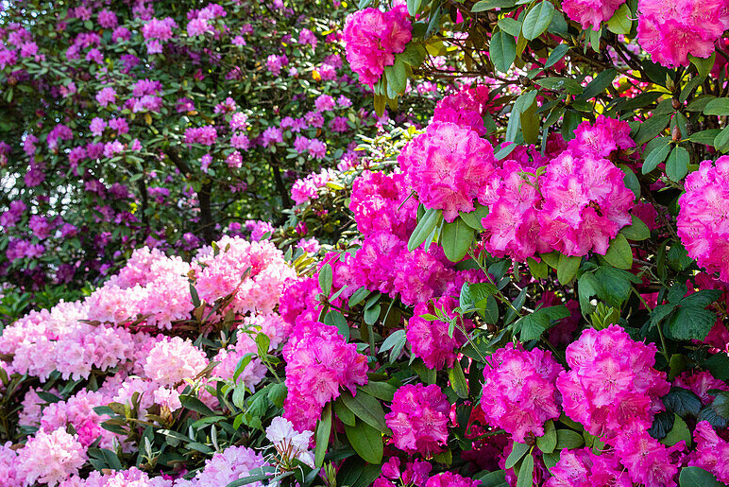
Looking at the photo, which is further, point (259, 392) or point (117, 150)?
point (117, 150)

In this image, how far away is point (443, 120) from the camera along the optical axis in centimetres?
163

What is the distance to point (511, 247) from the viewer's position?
122 centimetres

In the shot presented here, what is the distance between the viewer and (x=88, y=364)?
2.20m

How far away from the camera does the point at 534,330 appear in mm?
1244

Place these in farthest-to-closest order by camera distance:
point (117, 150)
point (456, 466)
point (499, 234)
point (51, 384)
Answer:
point (117, 150), point (51, 384), point (456, 466), point (499, 234)

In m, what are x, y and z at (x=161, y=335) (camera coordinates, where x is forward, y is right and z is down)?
(2.19, -0.66, 0.30)

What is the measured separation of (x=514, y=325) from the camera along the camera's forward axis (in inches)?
51.1

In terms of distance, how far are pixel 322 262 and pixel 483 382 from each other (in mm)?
753

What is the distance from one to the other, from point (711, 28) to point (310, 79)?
3258mm

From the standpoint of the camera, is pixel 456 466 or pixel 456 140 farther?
pixel 456 466

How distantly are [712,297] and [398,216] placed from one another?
75 centimetres

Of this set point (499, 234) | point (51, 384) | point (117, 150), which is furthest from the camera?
point (117, 150)

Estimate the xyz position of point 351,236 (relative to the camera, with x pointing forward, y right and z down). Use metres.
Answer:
(2.84, -0.05, -0.03)

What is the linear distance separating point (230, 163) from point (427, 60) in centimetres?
248

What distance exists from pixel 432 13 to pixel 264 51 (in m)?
2.99

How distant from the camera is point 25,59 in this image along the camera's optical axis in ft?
13.4

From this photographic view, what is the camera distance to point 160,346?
2007 millimetres

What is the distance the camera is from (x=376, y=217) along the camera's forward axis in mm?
1763

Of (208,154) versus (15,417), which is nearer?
(15,417)

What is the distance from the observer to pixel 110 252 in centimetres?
435

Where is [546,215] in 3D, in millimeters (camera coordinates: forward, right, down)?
(1170, 314, -49)

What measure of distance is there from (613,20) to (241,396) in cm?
119
